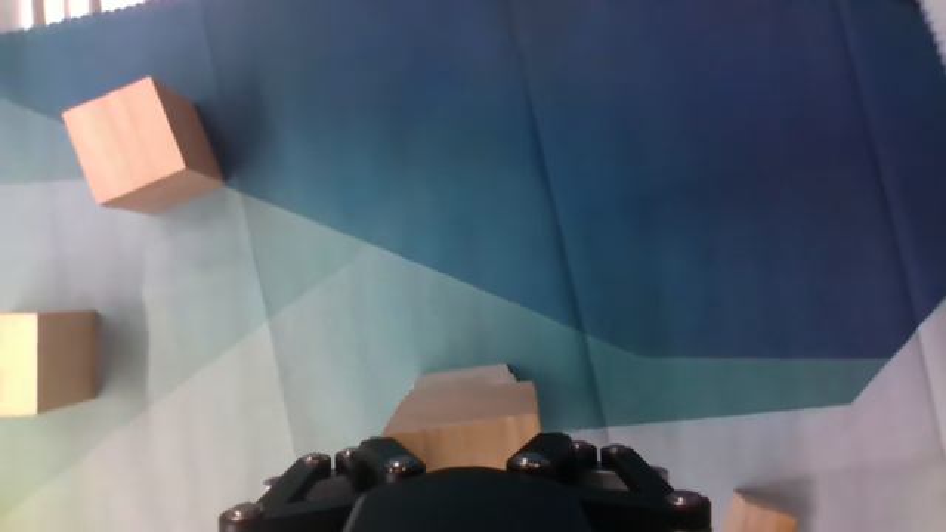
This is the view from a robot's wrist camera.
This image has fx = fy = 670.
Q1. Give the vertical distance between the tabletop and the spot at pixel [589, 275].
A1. 0.0 in

